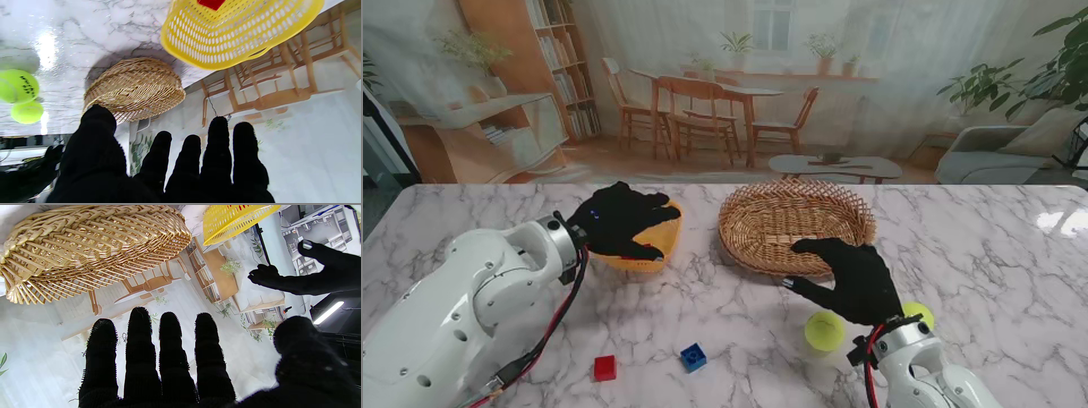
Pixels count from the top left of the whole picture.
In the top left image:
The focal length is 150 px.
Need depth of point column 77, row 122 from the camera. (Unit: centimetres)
around 70.5 cm
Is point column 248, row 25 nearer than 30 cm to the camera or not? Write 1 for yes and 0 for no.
1
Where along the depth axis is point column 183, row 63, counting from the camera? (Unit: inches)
around 14.6 in
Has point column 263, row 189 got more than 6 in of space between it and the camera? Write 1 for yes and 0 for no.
0
